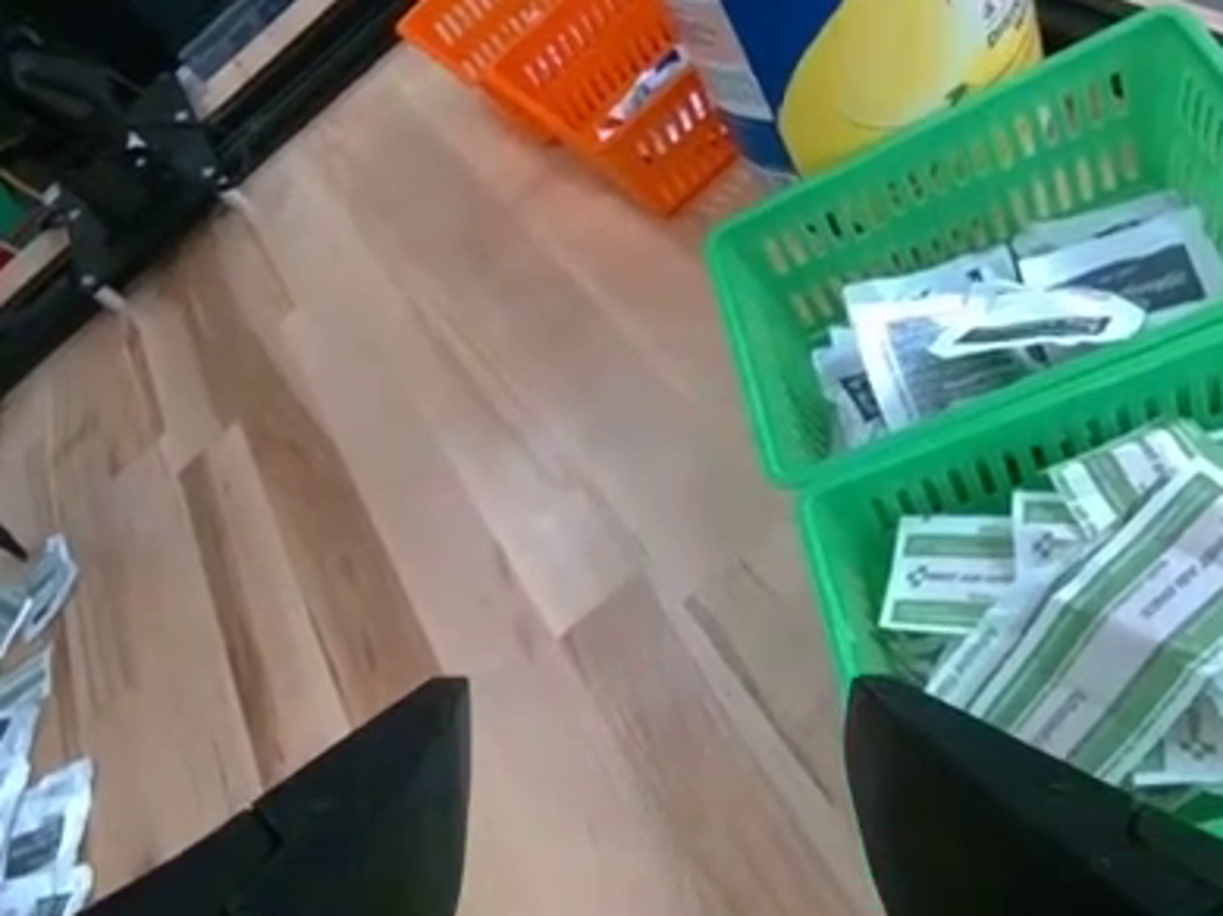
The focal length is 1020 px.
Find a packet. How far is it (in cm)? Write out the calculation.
Location: (51, 810)
Edges: (40, 870), (57, 771)
Size in pixels = √((57 - 40)² + (870 - 771)²) = 100 px
Real size ≈ 4.4 cm
Distance = focal length × real size / size in pixels = 1020 × 4.4 / 100 = 44.9 cm
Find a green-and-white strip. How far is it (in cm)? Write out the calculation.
Location: (1155, 613)
Edges: (1076, 566), (1199, 691)
Size in pixels = √((1199 - 1076)² + (691 - 566)²) = 175 px
Real size ≈ 3.5 cm
Distance = focal length × real size / size in pixels = 1020 × 3.5 / 175 = 20.4 cm
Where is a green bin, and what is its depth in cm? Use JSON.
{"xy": [1139, 117], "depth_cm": 31.2}
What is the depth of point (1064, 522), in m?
0.24
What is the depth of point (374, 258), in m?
0.55
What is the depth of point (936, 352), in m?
0.28
